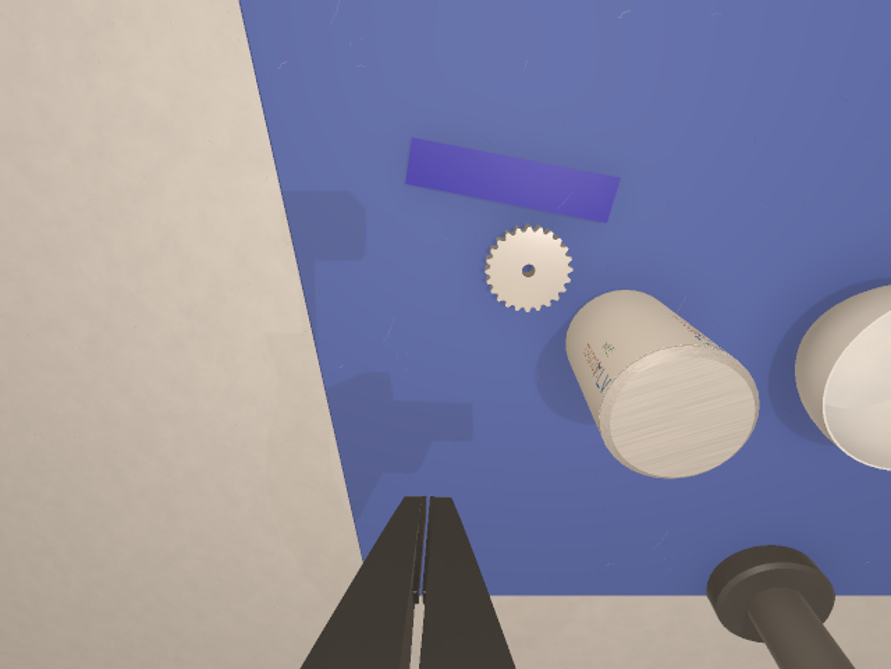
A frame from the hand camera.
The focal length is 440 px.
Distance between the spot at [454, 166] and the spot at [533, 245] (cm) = 7.0
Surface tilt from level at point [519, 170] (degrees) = 0
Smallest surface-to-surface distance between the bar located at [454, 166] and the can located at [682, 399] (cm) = 4.6
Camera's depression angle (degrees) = 69
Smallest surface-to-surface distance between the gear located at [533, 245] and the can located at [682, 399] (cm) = 2.0
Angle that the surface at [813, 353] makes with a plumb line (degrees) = 12
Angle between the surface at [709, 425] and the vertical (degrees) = 90
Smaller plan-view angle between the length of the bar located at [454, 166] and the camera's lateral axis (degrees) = 10
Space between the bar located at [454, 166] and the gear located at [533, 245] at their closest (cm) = 1.0
